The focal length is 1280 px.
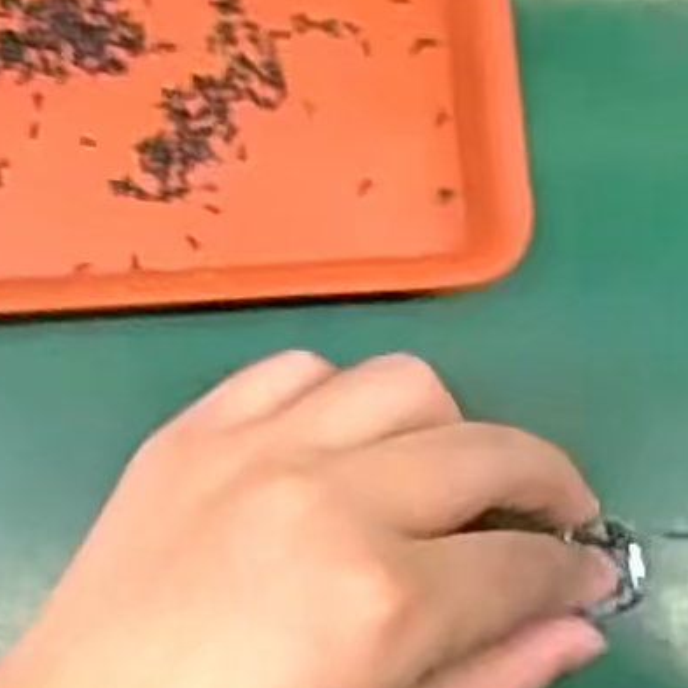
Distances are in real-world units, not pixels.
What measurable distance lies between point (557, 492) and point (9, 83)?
0.170 metres

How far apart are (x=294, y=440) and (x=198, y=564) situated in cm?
3.5

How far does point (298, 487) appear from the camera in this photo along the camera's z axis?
0.831 ft

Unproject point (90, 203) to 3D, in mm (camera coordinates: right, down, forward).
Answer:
(-64, -35, 322)

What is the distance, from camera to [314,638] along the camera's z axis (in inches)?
9.28

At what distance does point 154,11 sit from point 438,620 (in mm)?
179

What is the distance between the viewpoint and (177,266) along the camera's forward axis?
323 millimetres

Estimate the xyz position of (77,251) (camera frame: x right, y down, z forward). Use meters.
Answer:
(-0.067, -0.023, 0.319)

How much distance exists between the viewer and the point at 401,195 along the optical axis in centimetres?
33.2

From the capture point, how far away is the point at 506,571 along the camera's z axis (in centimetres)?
26.4

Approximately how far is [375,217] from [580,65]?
67mm

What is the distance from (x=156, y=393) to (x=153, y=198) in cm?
5.0

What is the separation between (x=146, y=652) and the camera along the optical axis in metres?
0.247

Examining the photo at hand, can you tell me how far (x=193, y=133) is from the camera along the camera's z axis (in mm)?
329

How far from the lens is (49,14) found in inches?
13.08

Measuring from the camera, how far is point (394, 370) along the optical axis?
0.284 meters

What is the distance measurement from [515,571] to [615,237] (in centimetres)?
10.6

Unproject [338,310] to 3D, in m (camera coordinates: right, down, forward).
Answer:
(-0.002, -0.008, 0.327)
